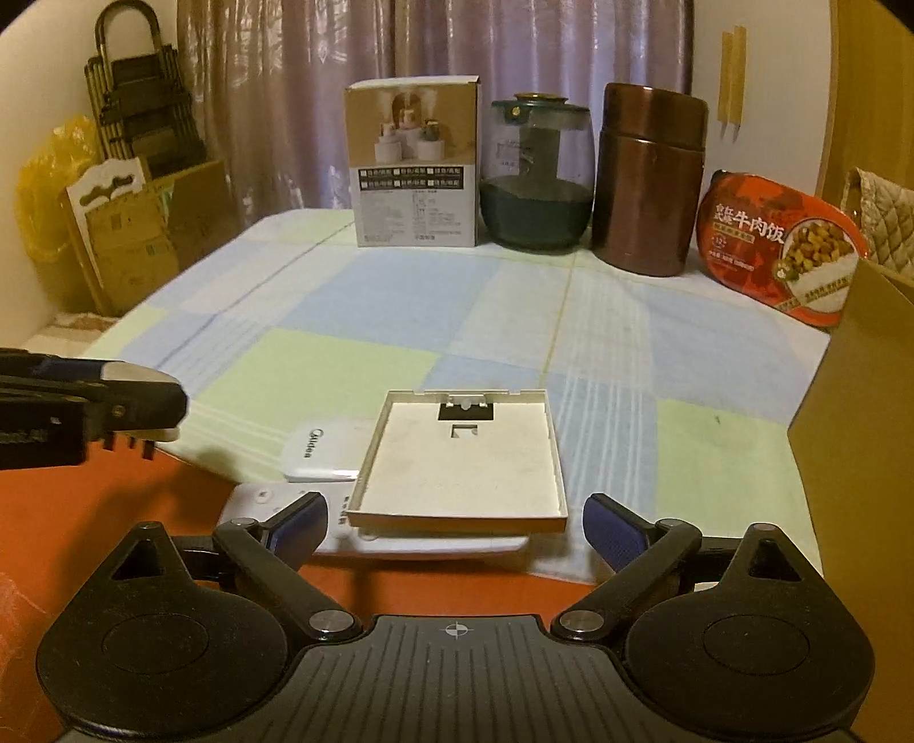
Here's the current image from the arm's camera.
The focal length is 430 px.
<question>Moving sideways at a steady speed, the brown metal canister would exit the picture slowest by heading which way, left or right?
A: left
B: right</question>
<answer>A</answer>
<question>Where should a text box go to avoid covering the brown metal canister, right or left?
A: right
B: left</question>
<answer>B</answer>
